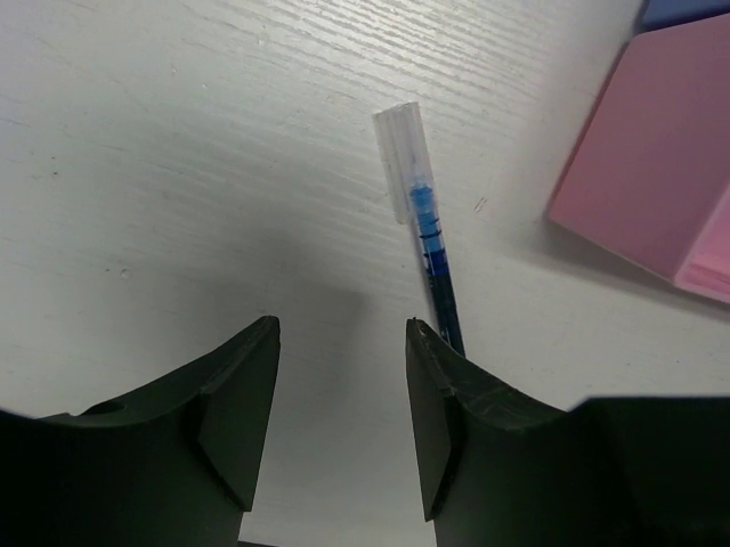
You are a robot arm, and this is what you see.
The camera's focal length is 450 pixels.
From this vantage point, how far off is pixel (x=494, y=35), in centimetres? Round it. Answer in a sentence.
The depth of pixel (x=494, y=35) is 16 centimetres.
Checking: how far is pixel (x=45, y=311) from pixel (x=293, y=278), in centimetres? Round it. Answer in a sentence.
The 3D distance between pixel (x=45, y=311) and pixel (x=293, y=278) comes to 10 centimetres.
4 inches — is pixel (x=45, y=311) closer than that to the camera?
No.
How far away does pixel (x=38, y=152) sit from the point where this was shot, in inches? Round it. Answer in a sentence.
The z-distance from the camera to pixel (x=38, y=152) is 6 inches.
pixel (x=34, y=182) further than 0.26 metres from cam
No.
